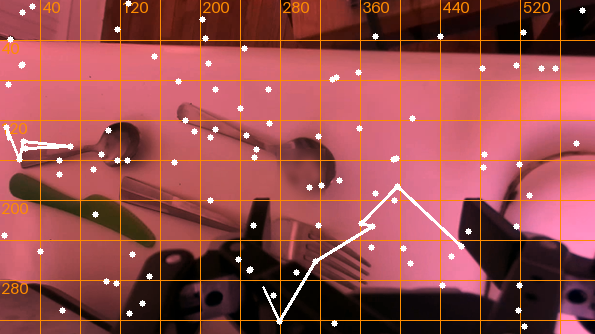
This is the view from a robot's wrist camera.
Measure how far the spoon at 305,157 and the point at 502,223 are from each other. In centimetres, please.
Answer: 11.1cm.
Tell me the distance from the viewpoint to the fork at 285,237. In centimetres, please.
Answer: 22.2cm.
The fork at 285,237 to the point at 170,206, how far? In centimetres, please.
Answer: 9.4cm.
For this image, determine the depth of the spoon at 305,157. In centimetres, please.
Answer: 21.1cm.
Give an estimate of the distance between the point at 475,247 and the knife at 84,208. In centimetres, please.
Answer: 28.9cm.
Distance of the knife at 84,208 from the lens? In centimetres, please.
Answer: 29.3cm.
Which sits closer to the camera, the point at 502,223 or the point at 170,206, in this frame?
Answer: The point at 502,223.
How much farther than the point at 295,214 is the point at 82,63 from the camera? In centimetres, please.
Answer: 8.0cm.
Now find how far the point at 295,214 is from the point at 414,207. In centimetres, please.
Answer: 7.1cm.
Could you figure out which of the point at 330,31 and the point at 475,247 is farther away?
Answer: The point at 330,31.
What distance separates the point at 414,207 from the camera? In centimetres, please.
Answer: 19.3cm.
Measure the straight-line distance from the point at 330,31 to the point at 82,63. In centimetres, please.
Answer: 21.1cm.
